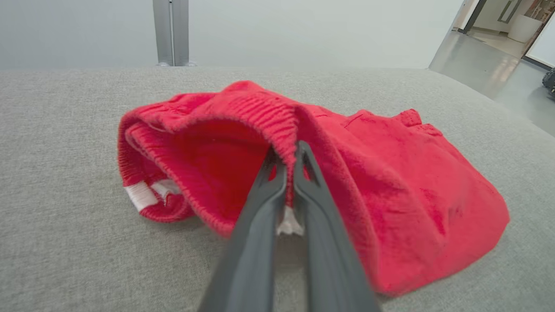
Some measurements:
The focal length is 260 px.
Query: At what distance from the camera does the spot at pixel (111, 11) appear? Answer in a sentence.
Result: The camera's distance to the spot at pixel (111, 11) comes out to 513 mm.
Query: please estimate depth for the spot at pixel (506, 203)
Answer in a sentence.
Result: The z-distance from the camera to the spot at pixel (506, 203) is 262 mm.
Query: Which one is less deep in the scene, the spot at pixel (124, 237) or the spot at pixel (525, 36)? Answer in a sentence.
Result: Comparing the spot at pixel (124, 237) with the spot at pixel (525, 36), the nearer to the camera is the spot at pixel (124, 237).
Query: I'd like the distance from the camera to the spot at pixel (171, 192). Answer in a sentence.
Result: From the viewpoint of this photo, the spot at pixel (171, 192) is 169 mm away.
